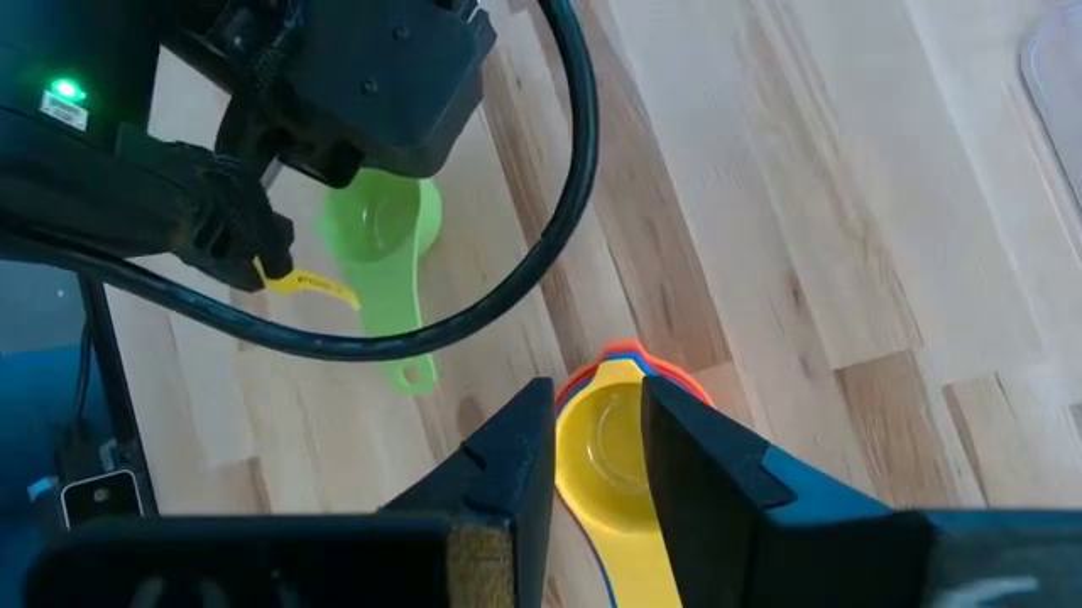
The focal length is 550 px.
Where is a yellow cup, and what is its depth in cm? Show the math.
Location: (606, 453)
Endpoints: (605, 578), (644, 348)
Apparent span = sqrt((644 - 605)^2 + (578 - 348)^2) = 233 px
Physical span: about 10.5 cm
Depth = focal length * physical span / apparent span = 550 * 10.5 / 233 = 24.8 cm
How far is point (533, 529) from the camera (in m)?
0.07
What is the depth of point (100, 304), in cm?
40.0
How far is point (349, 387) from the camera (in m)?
0.35
